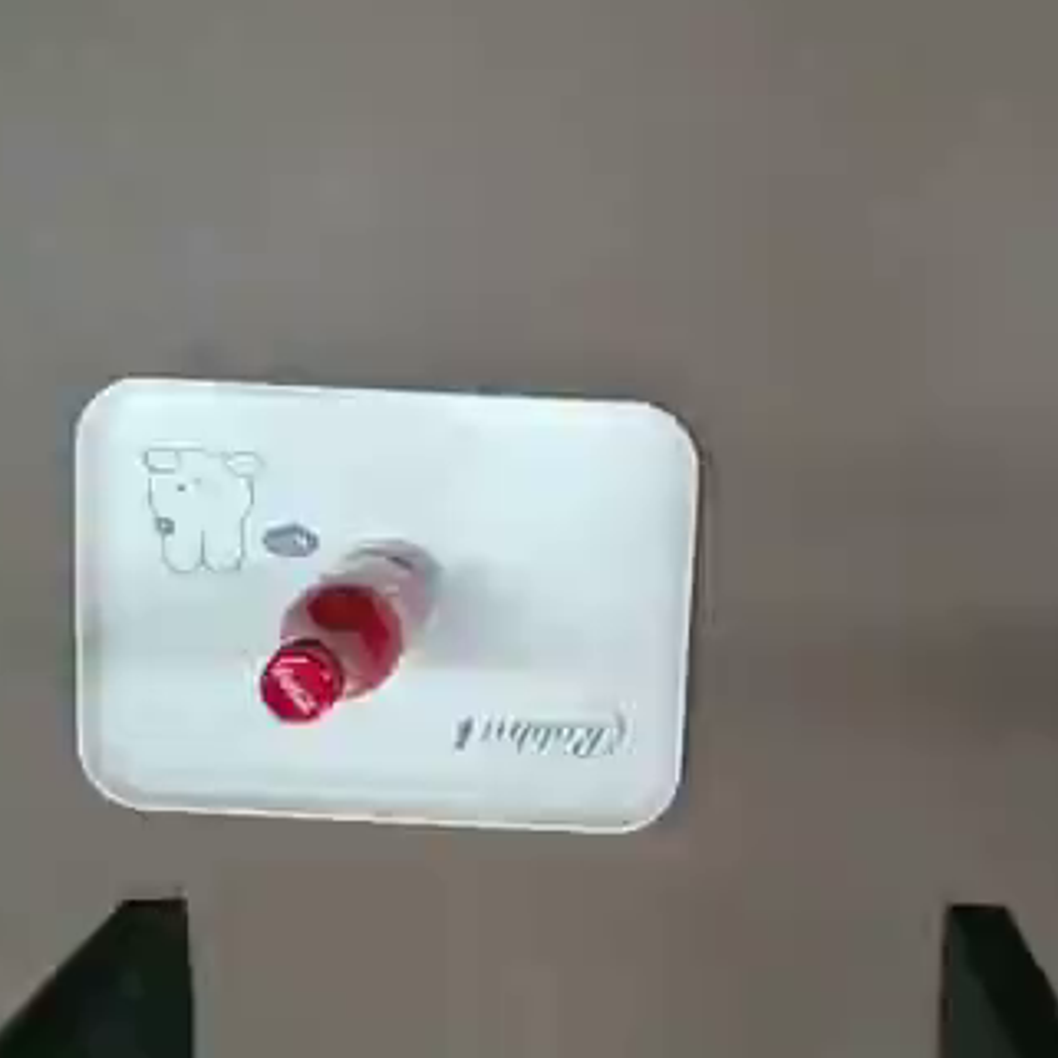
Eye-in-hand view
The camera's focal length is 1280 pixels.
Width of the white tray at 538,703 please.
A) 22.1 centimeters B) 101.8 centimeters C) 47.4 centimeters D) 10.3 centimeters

A

